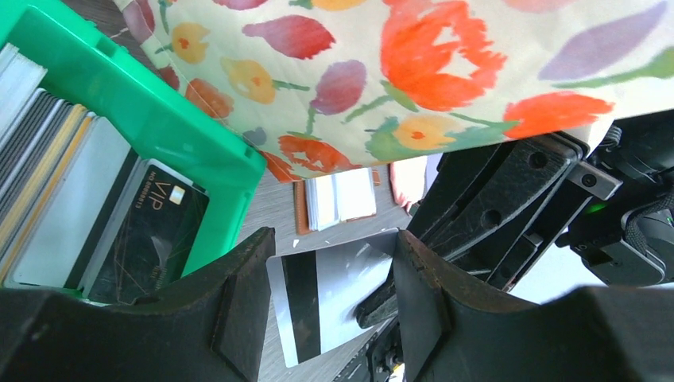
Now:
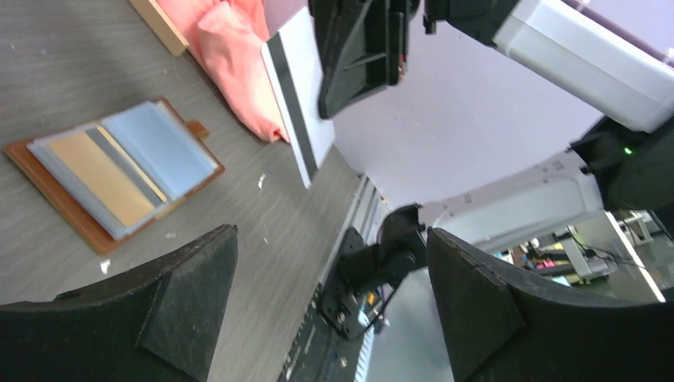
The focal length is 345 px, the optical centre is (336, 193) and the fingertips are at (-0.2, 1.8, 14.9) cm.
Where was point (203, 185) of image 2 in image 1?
[358, 219]
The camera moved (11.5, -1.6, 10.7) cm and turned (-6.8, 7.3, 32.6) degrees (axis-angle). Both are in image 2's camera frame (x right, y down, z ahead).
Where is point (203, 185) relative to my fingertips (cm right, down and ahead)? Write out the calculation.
Same point in image 1: (358, 219)
Lens distortion: small
With the camera's turn undone = (358, 219) rotated by (6.8, -7.3, -32.6) degrees = (315, 176)
Parallax in x = 315 − 203 = 112 px
Pixels from centre = 315 − 336 = -21 px
Depth = (focal length × move right − pixels from centre × move ahead) ÷ parallax = (345 × 11.5 − (-21) × 10.7) ÷ 112 = (3967.5 − (-224.7)) ÷ 112 = 4192.2 ÷ 112 = 37.4 cm
Right of the camera = (x − centre x) × depth ÷ focal length = (203 − 336) × 37.4 ÷ 345 = -14.4 cm
Down from the camera = (y − centre y) × depth ÷ focal length = (185 − 193) × 37.4 ÷ 345 = -0.9 cm
From the fingertips = (right, down, depth) − fingertips = (-14.4, -0.9, 37.4) − (-0.2, 1.8, 14.9) = (-14.2, -2.7, 22.5) cm
If I closed now, would that point be between the fingertips? no
